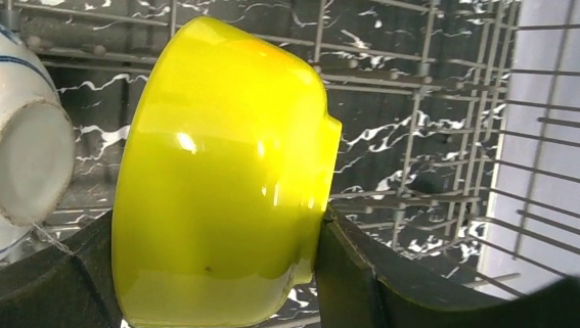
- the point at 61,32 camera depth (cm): 26
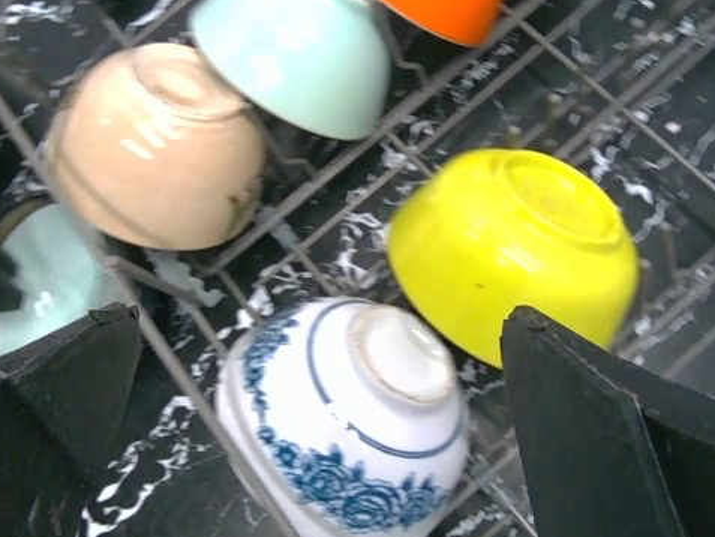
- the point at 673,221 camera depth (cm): 39
